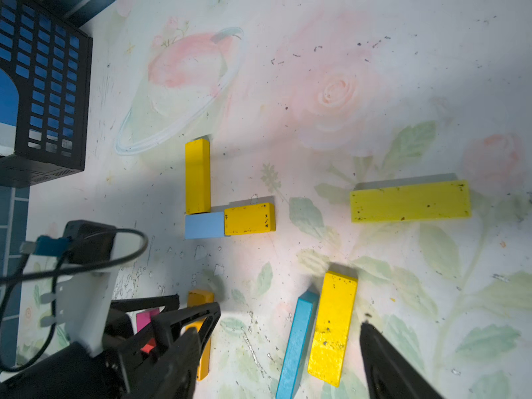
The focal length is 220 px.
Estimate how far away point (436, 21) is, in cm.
21.0
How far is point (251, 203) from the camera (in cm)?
27.0
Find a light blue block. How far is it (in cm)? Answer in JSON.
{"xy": [203, 225], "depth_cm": 27.7}
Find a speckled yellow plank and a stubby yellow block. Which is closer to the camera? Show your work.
Speckled yellow plank: pixel (249, 219), depth ≈ 25.2 cm
Stubby yellow block: pixel (336, 300), depth ≈ 20.8 cm
Compare the depths: 20.8 < 25.2
Closer: stubby yellow block
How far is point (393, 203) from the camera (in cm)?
19.8
